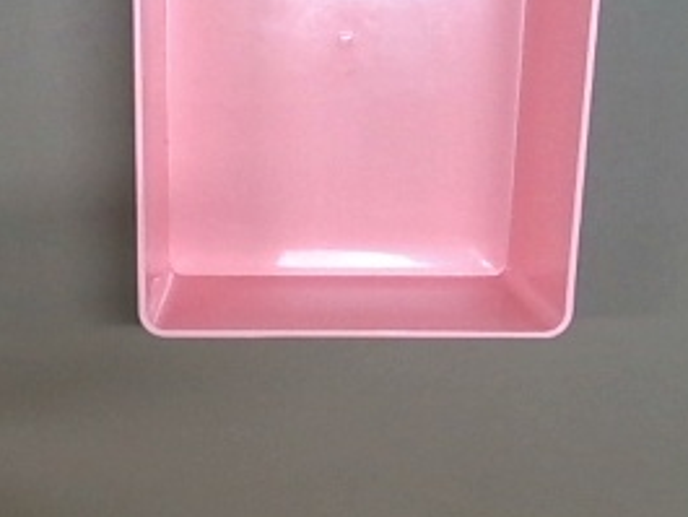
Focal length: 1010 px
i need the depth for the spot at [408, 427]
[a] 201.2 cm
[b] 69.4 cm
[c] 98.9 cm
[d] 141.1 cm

b

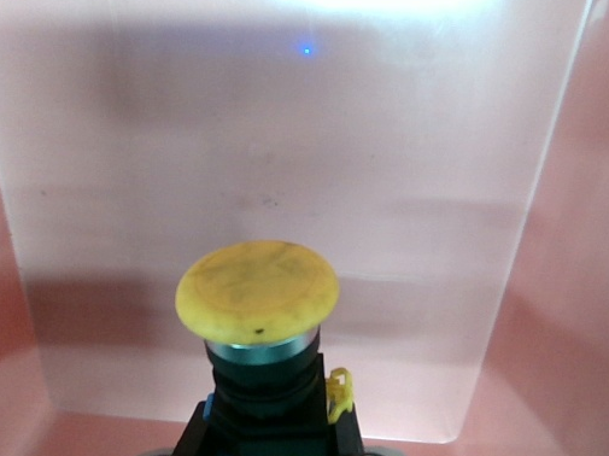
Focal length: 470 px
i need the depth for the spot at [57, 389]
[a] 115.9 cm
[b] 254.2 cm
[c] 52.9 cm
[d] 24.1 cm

d

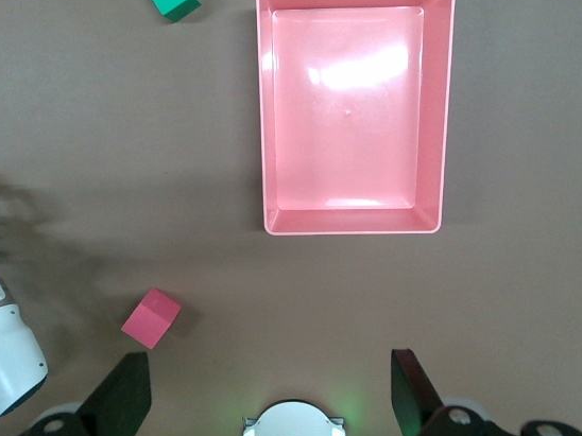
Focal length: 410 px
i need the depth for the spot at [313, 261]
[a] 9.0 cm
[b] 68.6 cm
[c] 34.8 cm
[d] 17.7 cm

b

